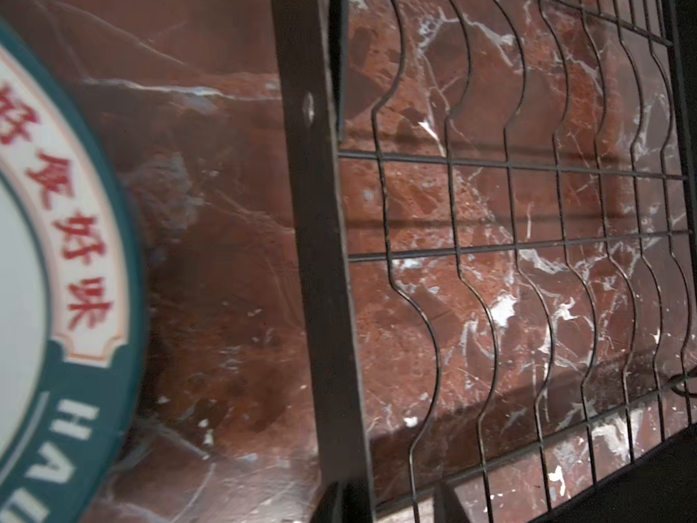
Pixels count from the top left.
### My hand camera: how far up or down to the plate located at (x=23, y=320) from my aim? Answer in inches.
Up: 1.5 inches.

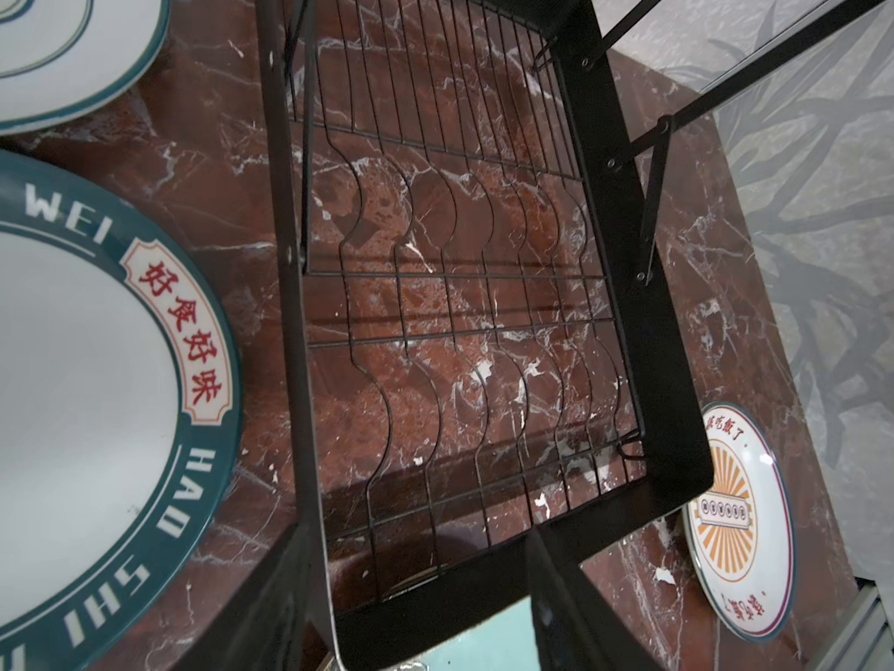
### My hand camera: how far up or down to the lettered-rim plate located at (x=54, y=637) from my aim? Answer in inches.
Down: 2.6 inches.

